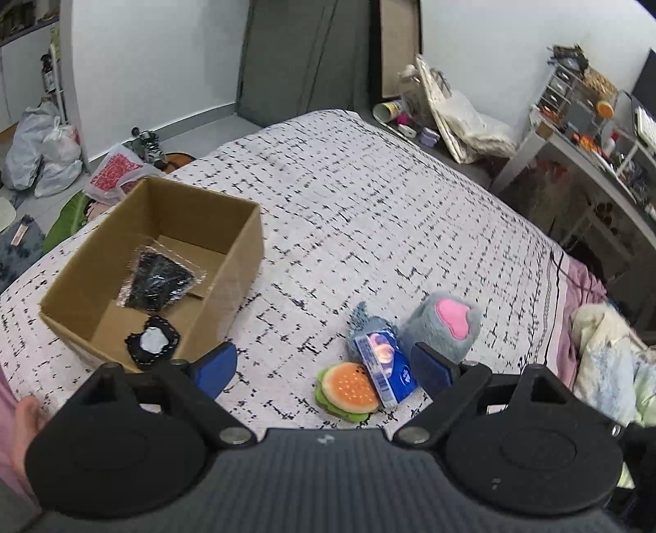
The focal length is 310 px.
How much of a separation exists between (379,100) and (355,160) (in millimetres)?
388

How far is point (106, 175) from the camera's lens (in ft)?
2.95

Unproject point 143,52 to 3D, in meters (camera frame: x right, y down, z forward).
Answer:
(-0.764, -0.933, 0.855)

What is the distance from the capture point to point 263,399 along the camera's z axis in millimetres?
273

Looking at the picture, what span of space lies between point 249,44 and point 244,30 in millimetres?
88

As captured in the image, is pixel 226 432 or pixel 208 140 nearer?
pixel 226 432

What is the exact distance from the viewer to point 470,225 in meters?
0.52

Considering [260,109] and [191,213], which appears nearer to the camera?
[191,213]

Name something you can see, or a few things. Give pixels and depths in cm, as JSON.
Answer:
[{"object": "open cardboard box", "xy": [242, 263], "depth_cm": 28.4}, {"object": "burger plush", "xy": [346, 390], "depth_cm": 25.9}, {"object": "patterned bedspread", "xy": [369, 213], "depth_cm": 47.0}]

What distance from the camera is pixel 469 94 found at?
0.88 metres

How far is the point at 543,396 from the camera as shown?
7.4 centimetres

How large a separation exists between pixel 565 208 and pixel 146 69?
1.71 m

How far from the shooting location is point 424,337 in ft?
0.90

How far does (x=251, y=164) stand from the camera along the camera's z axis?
0.49m

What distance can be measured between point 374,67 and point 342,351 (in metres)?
0.80

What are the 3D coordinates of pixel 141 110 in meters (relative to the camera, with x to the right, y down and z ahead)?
(-0.836, -0.746, 1.060)

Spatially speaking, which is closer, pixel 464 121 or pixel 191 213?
pixel 191 213

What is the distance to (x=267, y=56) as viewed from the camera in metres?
1.25
